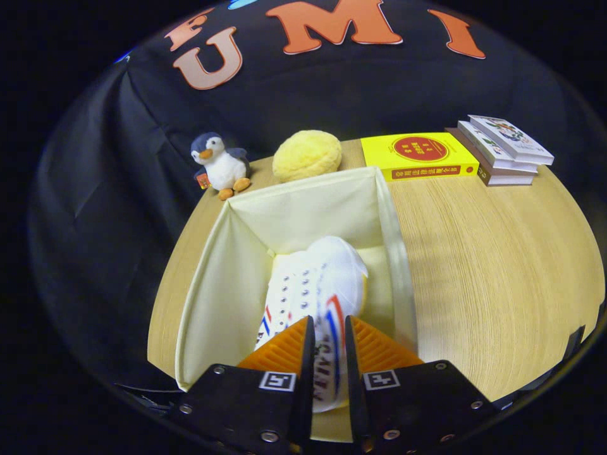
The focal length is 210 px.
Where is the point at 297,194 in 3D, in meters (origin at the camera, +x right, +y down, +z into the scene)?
(-0.007, -0.043, 0.237)

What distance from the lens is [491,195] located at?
294mm

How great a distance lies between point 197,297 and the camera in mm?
195

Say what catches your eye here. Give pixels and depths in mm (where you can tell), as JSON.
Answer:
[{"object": "open cream storage box", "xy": [220, 296], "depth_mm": 224}, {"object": "yellow plush ball", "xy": [306, 155], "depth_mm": 411}, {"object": "yellow book", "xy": [418, 155], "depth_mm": 389}, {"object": "white shoe", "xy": [313, 290]}, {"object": "plush penguin", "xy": [220, 166], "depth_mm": 536}, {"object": "wooden table", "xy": [485, 271], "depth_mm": 217}]

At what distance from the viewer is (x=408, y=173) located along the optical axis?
0.387 meters

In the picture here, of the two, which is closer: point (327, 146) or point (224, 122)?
point (327, 146)

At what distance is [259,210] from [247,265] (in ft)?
0.299

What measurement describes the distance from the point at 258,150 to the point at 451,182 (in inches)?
28.68

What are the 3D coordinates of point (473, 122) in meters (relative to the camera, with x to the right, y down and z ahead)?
(0.475, -0.365, 0.370)

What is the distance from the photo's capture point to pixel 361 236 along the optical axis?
286 mm

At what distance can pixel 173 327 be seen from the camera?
35.4 cm

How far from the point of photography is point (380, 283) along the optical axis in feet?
0.894

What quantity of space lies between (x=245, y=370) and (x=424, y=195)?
0.420 m

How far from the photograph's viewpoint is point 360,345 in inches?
3.72

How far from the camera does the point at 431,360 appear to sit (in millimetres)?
173

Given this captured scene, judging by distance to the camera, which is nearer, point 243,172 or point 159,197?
point 243,172

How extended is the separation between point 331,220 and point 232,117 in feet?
2.382

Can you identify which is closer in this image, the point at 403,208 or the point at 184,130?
the point at 403,208
